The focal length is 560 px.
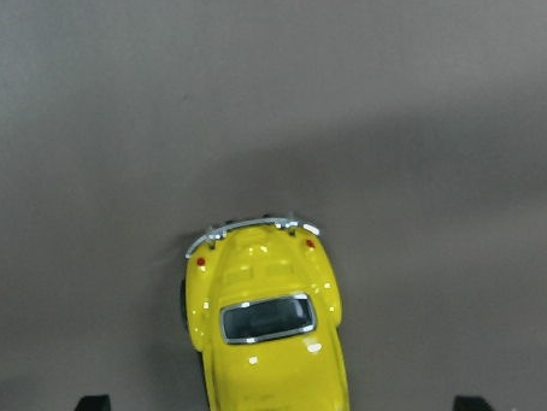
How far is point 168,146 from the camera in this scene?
0.562ft

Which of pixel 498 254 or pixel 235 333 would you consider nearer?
pixel 235 333

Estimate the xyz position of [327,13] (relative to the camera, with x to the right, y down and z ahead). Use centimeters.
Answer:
(1.6, -5.7, 16.8)

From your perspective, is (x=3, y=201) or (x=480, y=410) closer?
(x=480, y=410)

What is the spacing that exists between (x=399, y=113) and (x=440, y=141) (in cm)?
1.6

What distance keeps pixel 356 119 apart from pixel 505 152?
5.0cm

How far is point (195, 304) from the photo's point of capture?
0.158 m

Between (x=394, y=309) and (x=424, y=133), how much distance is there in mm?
59

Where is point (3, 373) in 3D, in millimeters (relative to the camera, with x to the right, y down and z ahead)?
(-91, 56, 181)

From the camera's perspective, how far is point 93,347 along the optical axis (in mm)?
183

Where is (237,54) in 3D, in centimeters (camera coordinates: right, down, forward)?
(-1.1, -4.5, 16.8)

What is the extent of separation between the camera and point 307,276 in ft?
0.519

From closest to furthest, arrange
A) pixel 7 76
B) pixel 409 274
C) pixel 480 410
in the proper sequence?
pixel 480 410, pixel 7 76, pixel 409 274

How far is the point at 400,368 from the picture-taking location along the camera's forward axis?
0.196 m

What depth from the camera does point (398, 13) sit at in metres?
0.170

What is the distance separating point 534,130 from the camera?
18.3cm

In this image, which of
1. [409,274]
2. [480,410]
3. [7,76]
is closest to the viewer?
[480,410]

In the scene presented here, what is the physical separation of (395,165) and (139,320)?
97mm

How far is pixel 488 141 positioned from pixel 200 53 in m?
0.095

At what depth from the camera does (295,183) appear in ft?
0.585

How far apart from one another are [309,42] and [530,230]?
0.314 ft

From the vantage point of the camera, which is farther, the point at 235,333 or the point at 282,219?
the point at 282,219

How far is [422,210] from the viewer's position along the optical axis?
18.4cm
